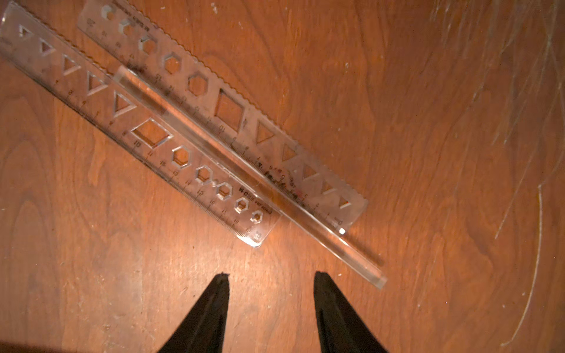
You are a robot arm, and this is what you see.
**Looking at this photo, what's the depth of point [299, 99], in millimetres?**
129 millimetres

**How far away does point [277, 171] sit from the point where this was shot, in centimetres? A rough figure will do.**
13 centimetres

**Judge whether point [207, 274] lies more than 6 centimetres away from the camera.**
yes

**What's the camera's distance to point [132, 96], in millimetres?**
126 millimetres

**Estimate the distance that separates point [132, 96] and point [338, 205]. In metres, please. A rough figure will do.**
0.15 metres

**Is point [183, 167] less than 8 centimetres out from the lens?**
no

